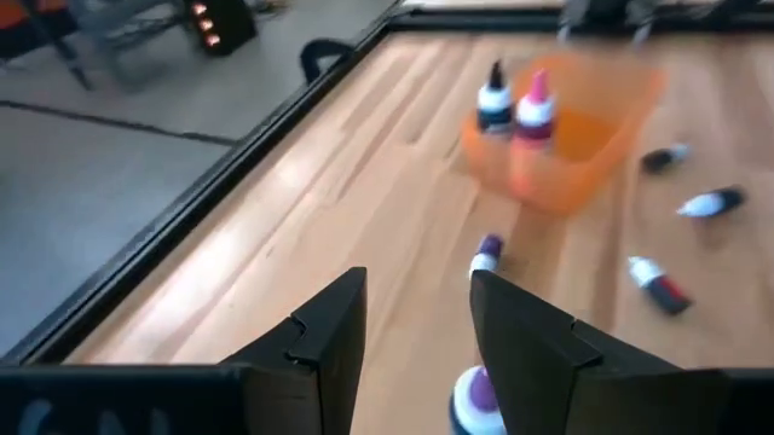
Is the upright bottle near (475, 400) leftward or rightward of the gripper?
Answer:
Right
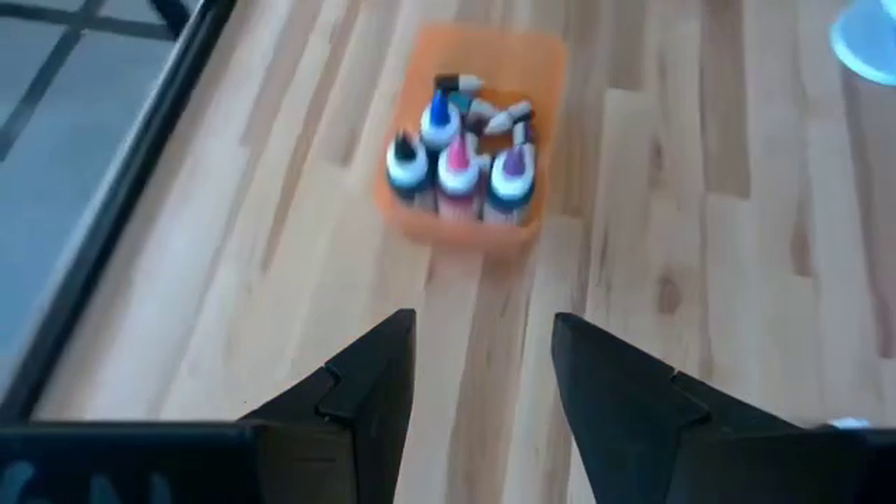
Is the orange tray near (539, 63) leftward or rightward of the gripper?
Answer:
Right
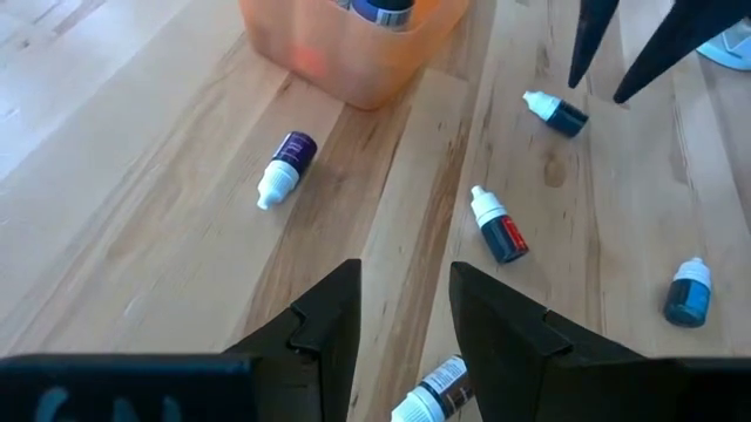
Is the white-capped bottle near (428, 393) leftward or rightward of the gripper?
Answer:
Right
